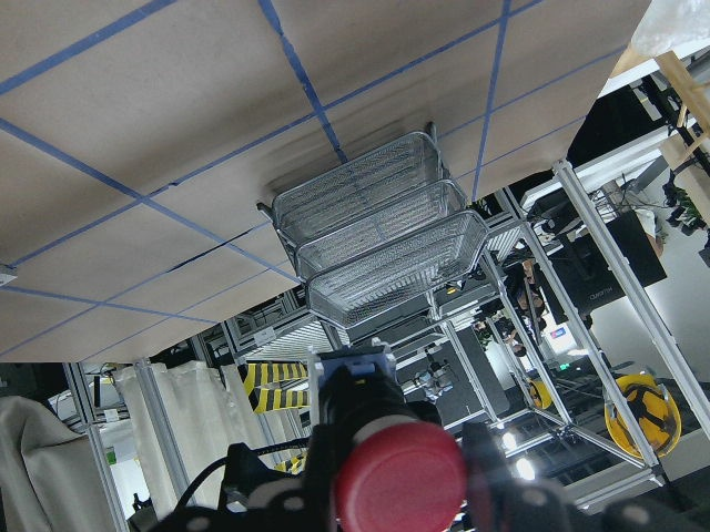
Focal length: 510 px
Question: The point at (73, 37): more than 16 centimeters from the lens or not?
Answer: Yes.

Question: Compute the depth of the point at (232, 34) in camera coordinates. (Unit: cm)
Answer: I'd estimate 44.2 centimeters.

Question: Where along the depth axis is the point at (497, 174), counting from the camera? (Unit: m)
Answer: The camera is 1.142 meters from the point at (497, 174).

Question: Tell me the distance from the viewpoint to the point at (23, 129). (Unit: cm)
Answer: The depth is 44.2 centimeters.

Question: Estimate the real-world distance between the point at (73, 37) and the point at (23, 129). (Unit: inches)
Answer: That's roughly 4.5 inches.

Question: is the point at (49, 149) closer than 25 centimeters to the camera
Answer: No.

